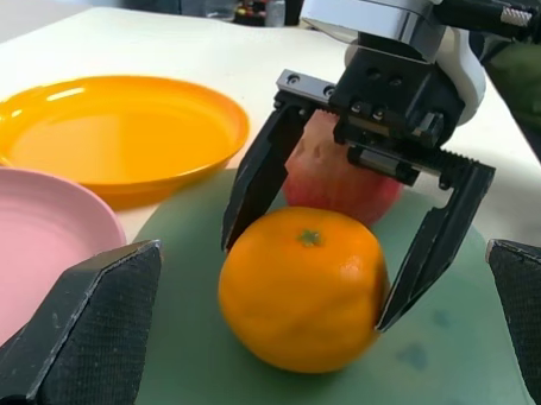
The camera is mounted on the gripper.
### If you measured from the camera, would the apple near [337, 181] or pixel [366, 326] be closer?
Pixel [366, 326]

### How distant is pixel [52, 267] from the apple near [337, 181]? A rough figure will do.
About 0.15 m

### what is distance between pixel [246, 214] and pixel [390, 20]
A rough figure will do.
About 0.11 m

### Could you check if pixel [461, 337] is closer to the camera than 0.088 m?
Nope

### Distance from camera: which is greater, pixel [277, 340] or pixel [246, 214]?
Pixel [246, 214]

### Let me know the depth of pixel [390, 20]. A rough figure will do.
About 0.14 m

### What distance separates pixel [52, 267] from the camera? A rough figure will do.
About 0.24 m

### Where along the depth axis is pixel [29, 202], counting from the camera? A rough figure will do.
About 0.28 m

